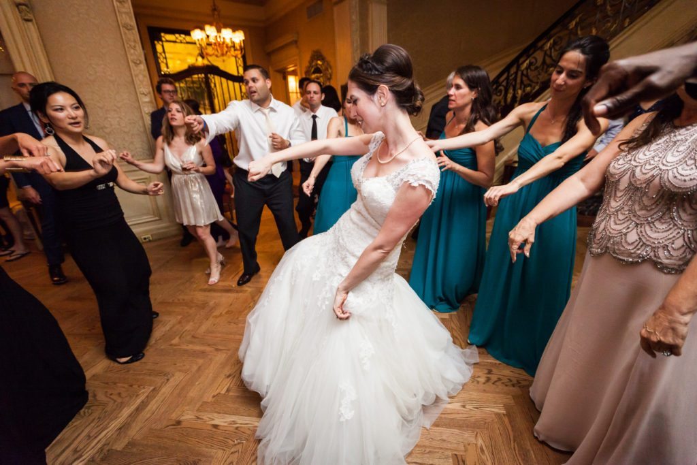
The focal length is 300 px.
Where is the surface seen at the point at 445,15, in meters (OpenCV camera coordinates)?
(1.96, -4.40, 6.01)

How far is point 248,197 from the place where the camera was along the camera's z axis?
2688 mm

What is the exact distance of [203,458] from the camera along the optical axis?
4.54 ft

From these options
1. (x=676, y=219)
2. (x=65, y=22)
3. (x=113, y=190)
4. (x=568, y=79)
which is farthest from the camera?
(x=65, y=22)

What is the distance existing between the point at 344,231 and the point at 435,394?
1028 mm

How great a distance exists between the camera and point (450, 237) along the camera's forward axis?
2.30m

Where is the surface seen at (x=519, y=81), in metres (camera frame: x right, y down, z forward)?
(3.28, -2.90, 5.70)

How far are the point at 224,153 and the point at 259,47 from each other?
5.78 metres

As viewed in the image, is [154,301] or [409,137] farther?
[154,301]

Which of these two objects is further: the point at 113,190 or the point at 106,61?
the point at 106,61

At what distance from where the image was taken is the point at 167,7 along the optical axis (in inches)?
268

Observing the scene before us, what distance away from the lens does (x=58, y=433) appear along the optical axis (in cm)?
152

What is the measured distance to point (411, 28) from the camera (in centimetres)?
570

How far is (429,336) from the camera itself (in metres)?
1.65

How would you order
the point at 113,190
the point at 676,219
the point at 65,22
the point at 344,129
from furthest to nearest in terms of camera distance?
the point at 65,22
the point at 344,129
the point at 113,190
the point at 676,219

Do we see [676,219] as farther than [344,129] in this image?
No

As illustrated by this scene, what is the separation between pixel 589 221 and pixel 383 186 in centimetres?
422

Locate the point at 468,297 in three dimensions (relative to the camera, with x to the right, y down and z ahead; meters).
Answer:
(1.05, 0.57, 2.59)

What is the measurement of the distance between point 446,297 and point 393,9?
5.37 metres

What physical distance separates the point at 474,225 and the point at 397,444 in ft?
5.26

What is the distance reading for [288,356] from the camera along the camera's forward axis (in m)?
1.39

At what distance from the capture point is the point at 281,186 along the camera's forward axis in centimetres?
277

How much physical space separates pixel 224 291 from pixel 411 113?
2372 millimetres
